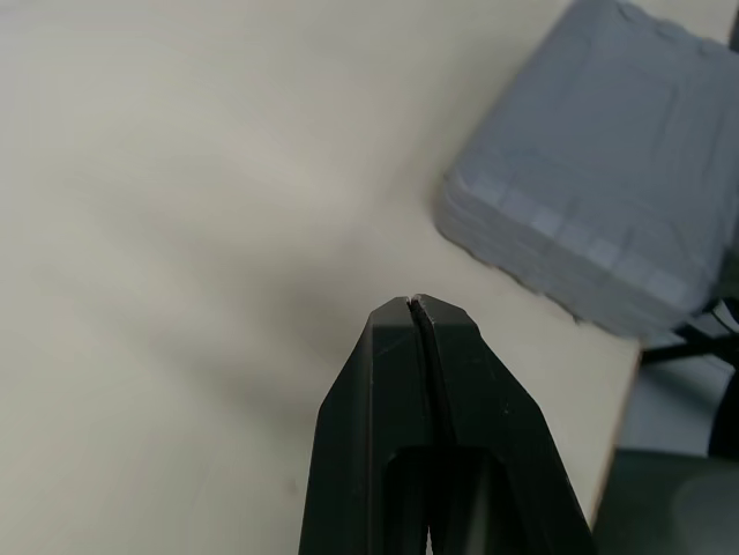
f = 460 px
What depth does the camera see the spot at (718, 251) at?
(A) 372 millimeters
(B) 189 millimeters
B
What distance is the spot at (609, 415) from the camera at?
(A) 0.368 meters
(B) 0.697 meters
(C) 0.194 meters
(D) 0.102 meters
C
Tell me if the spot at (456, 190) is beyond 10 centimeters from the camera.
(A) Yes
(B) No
A
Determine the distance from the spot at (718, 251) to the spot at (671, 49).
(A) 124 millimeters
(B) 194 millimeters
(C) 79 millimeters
A
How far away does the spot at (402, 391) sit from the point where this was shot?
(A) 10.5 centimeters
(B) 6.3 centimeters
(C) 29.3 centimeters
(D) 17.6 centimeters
B
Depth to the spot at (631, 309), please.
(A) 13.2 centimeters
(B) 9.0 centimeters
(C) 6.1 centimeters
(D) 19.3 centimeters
D
